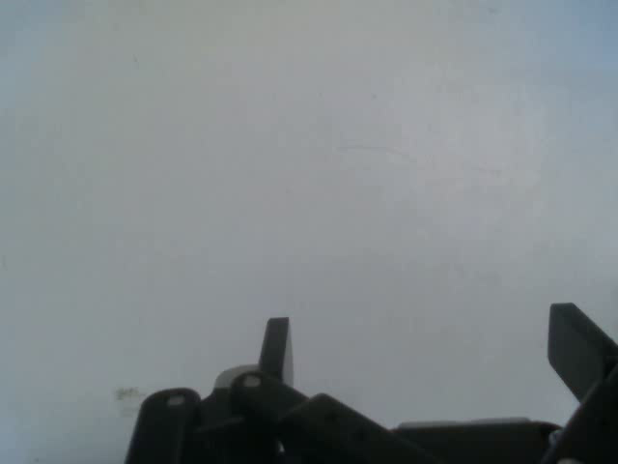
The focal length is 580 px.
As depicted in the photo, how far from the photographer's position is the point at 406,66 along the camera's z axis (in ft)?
1.226

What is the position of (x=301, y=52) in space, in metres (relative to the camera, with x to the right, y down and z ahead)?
(-0.005, -0.112, 0.368)

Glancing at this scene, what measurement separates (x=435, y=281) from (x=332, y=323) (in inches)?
2.80

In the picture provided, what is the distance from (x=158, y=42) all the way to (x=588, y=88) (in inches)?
10.84

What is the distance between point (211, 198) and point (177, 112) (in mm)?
57

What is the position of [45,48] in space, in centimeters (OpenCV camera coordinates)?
(-15.9, -11.0, 35.5)

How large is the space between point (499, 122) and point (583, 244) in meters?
0.096

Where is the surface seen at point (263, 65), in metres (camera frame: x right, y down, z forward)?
(-0.029, -0.104, 0.366)

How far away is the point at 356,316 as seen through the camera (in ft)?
1.219

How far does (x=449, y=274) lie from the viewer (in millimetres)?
376

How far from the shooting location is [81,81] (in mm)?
357

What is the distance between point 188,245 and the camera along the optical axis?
36.2 centimetres

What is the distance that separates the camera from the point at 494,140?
378 millimetres

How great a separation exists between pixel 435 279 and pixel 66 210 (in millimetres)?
233

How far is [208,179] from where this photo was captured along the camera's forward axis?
1.190 feet

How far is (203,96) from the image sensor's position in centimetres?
36.2

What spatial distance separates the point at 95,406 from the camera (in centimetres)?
35.9

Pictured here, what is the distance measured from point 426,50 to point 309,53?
75 millimetres
